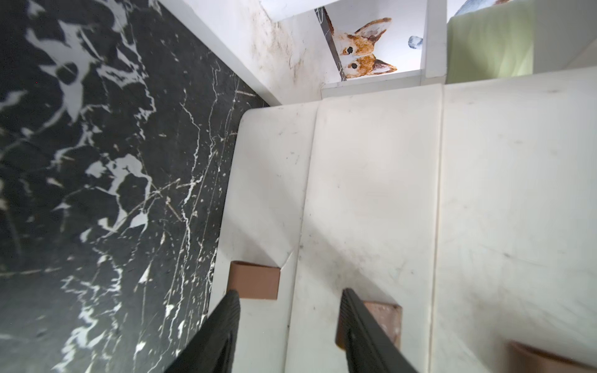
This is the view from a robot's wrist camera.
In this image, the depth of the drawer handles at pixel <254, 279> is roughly 14.1 centimeters.
